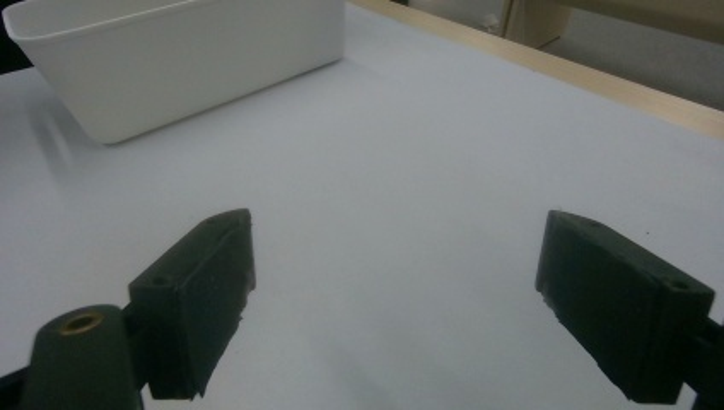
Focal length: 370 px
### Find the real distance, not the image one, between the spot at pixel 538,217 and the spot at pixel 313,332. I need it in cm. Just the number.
16.3

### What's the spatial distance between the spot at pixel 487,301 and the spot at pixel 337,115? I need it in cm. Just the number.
21.1

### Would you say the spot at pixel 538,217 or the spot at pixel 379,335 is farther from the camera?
spot at pixel 538,217

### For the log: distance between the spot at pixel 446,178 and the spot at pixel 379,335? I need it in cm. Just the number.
13.2

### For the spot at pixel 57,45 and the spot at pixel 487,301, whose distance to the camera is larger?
spot at pixel 57,45

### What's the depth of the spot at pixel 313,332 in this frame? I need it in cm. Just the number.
19.7

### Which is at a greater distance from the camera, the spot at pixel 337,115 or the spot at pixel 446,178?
spot at pixel 337,115

